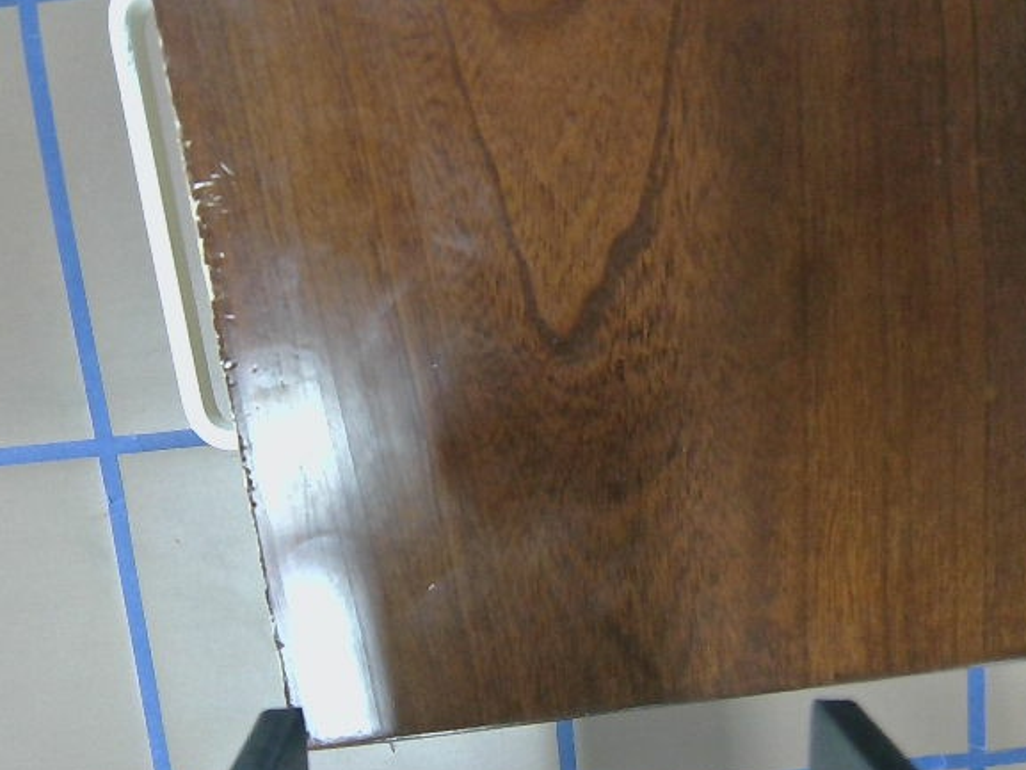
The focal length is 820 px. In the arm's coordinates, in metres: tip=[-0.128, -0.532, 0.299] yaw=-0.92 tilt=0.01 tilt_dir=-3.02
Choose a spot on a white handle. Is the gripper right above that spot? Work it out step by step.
White handle: pixel (189, 368)
Spot straight below the gripper: (534, 578)
Offset right in the picture ~ -0.122 m
Offset up in the picture ~ 0.063 m
Picture right, in the arm's axes = (cos(yaw), sin(yaw)) = (cos(-0.92), sin(-0.92)) = (0.606, -0.796)
Picture up, in the arm's axes = (-sin(yaw), cos(yaw)) = (0.796, 0.606)
Move = offset right * picture right + offset up * picture up = -0.122 * (0.606, -0.796) + 0.063 * (0.796, 0.606) = (-0.024, 0.135) m
New position = tip + move = (-0.128, -0.532) + (-0.024, 0.135) = (-0.152, -0.397) m
Distance to move = sqrt((-0.024)**2 + 0.135**2) = 0.137 m
Lined up (within 0.02 m)? 0.137 >= 0.02, so no
